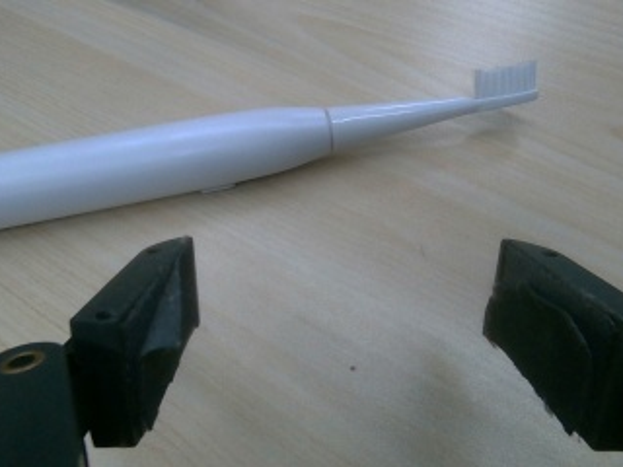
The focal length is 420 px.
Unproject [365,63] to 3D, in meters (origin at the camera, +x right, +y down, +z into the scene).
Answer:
(0.024, -0.077, 0.190)

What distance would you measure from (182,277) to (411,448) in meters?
0.081

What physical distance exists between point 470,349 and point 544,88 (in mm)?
122

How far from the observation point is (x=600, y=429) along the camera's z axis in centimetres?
6.8

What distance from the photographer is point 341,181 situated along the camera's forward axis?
16.0cm

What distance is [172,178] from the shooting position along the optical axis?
14.6cm

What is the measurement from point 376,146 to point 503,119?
0.179 ft

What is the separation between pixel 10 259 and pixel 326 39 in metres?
0.159

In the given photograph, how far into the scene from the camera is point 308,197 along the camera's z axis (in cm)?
15.7

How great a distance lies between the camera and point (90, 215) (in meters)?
0.154

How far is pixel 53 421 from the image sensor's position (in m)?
0.050

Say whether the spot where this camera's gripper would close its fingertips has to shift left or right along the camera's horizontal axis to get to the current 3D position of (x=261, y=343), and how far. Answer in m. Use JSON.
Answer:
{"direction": "left", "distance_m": 0.023}

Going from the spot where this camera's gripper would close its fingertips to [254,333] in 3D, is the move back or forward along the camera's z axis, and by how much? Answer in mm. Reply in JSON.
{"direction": "forward", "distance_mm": 21}

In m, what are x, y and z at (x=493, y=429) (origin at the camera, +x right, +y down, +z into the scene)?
(0.051, 0.055, 0.120)

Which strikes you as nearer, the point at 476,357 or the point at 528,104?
the point at 476,357

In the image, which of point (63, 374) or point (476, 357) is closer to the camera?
point (63, 374)

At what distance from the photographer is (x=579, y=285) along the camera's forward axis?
73mm

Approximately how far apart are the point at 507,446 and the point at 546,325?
0.059 metres

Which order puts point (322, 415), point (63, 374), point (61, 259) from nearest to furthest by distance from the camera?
point (63, 374) < point (322, 415) < point (61, 259)

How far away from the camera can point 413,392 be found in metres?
0.125

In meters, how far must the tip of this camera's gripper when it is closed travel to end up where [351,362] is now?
0.037

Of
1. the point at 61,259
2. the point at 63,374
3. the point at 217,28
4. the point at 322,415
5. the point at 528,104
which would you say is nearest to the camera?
the point at 63,374

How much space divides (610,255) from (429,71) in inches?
4.05

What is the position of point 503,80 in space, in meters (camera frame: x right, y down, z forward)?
(0.072, -0.058, 0.160)

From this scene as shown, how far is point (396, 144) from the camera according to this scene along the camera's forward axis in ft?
0.550

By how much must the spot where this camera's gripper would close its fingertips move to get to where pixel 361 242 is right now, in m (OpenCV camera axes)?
(0.010, -0.003, 0.035)
